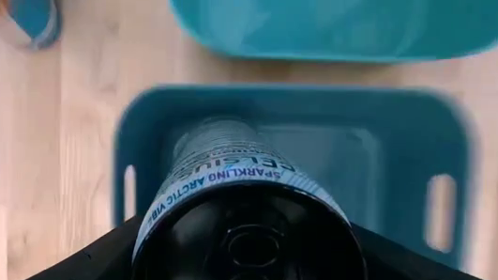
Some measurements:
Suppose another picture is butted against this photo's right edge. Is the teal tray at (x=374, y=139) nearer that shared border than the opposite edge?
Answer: yes
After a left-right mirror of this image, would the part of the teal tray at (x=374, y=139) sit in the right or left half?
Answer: left
